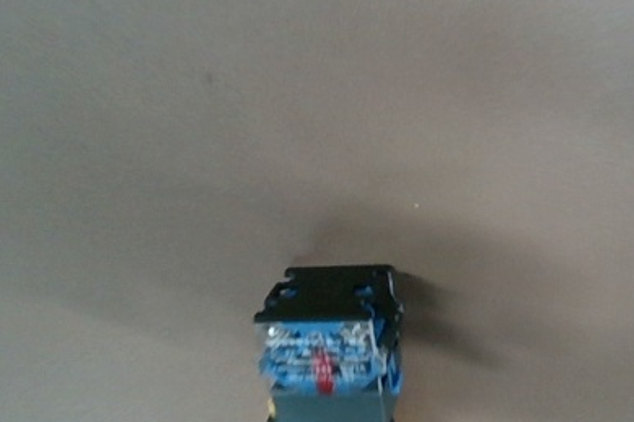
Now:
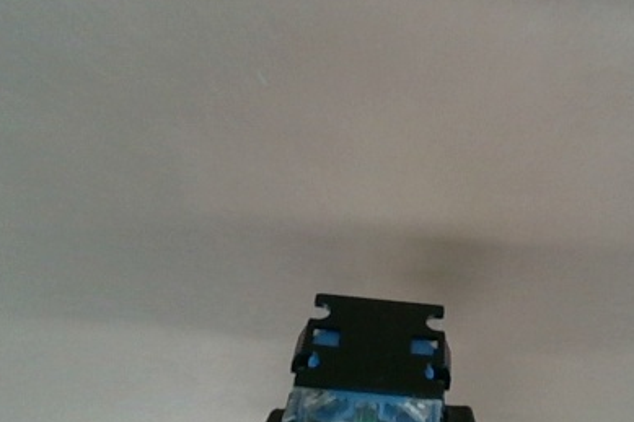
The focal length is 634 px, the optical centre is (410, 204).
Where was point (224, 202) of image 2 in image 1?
[125, 403]
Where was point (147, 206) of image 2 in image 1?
[64, 391]
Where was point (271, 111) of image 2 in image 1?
[172, 353]
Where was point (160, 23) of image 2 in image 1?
[98, 278]
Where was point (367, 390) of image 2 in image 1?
moved
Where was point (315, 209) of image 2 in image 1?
out of view
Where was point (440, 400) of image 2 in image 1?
moved
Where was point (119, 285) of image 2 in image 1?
out of view
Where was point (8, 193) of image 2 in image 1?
out of view
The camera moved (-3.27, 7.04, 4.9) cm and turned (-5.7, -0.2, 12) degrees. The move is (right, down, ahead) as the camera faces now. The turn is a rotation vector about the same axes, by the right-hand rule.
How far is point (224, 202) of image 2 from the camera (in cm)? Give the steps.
In image 1: (125, 403)
Lens distortion: small
Without the rotation = (125, 403) rotated by (5.7, 0.2, -12) degrees = (176, 388)
Disparity in y = 388 − 202 = 186 px
Pixels from centre = 388 − 204 = 184 px
Depth = (focal length × move down − pixels from centre × move ahead) / disparity = (634 × 7.04 − 184 × 4.9) / 186 = (4463.36 − 901.6) / 186 = 3561.76 / 186 = 19.1 cm
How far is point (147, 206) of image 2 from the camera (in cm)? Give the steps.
In image 1: (64, 391)
Lens distortion: small
Without the rotation = (64, 391) rotated by (5.7, 0.2, -12) degrees = (115, 389)
Disparity in y = 389 − 206 = 183 px
Pixels from centre = 389 − 204 = 185 px
Depth = (focal length × move down − pixels from centre × move ahead) / disparity = (634 × 7.04 − 185 × 4.9) / 183 = (4463.36 − 906.5) / 183 = 3556.86 / 183 = 19.4 cm
